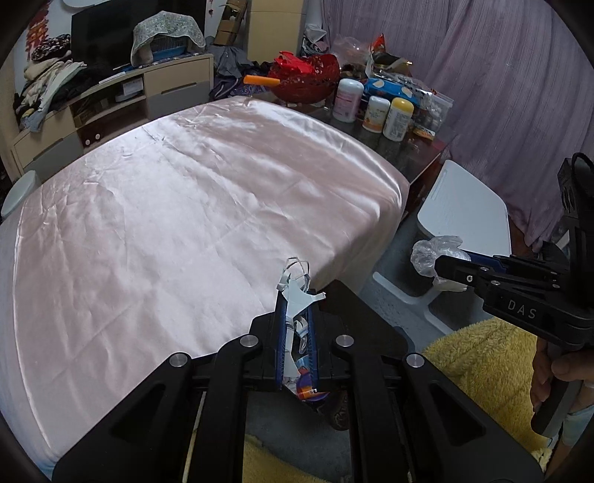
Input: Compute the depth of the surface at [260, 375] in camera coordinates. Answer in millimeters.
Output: about 63 millimeters
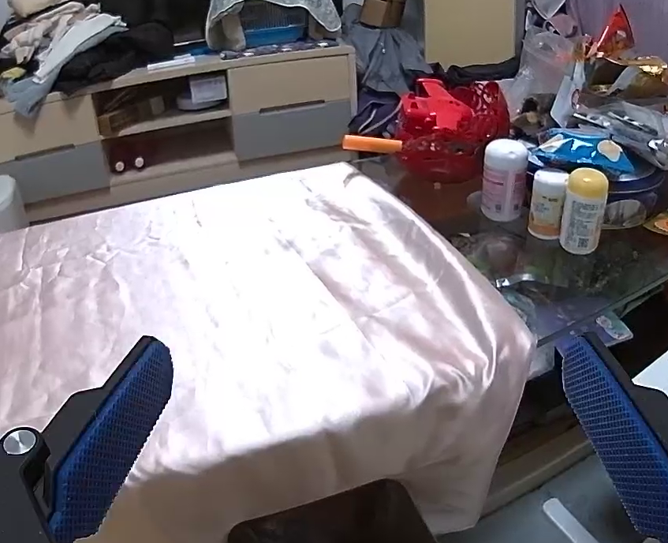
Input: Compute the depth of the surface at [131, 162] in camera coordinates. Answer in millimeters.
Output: about 1753 millimeters
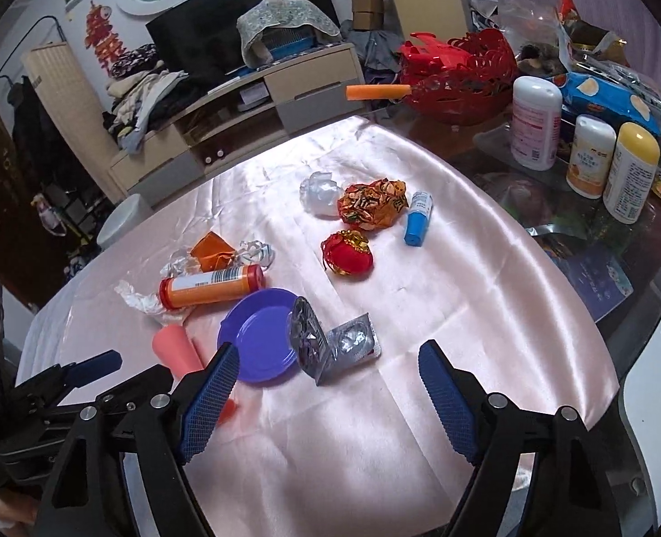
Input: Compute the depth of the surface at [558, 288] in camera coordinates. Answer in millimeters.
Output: about 139 millimeters
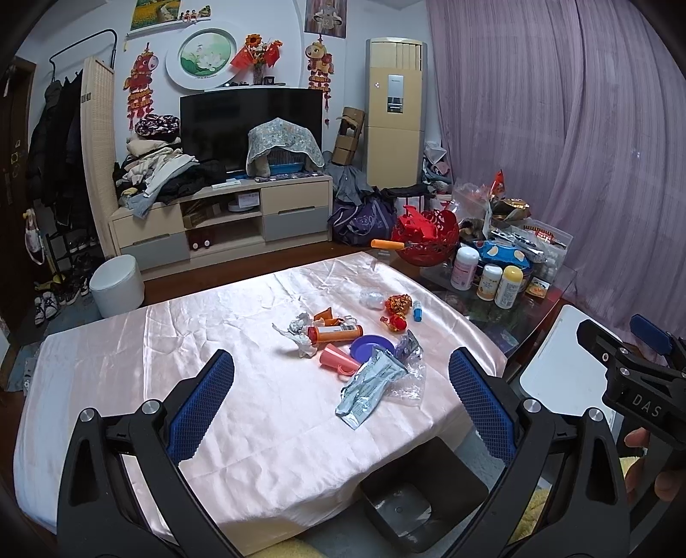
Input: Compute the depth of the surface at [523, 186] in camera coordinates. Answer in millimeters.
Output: about 1466 millimeters
